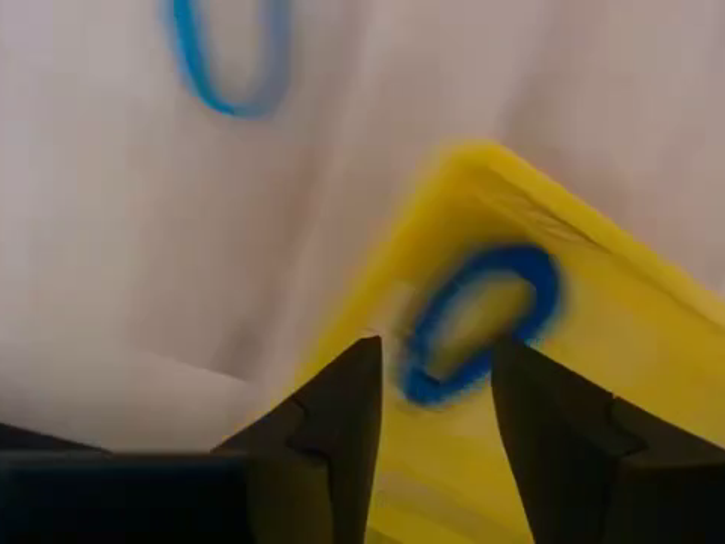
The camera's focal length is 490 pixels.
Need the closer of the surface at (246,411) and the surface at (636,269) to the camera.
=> the surface at (636,269)
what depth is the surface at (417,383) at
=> 15.9 cm
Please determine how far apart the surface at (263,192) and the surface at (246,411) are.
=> 7.4 cm
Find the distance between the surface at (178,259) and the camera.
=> 15.2 cm
